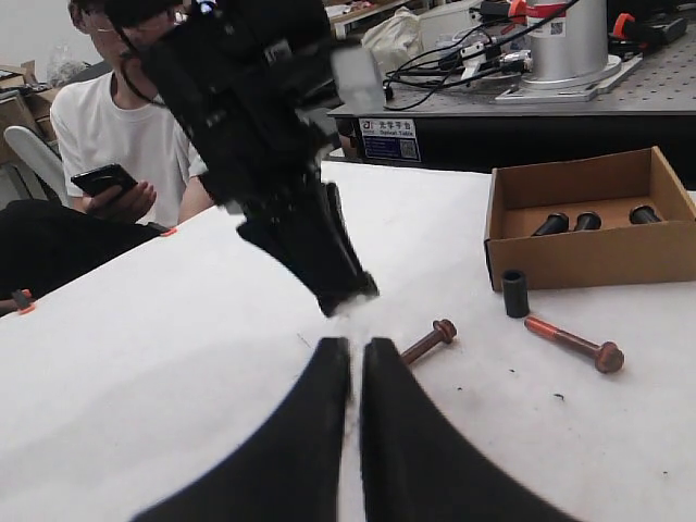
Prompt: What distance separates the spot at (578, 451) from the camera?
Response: About 29.2 cm

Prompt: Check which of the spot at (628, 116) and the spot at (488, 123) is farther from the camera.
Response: The spot at (488, 123)

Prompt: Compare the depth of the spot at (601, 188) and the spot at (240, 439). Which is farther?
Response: The spot at (601, 188)

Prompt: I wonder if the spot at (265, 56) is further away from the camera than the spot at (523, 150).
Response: No

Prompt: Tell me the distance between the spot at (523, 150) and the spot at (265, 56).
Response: About 52.2 cm

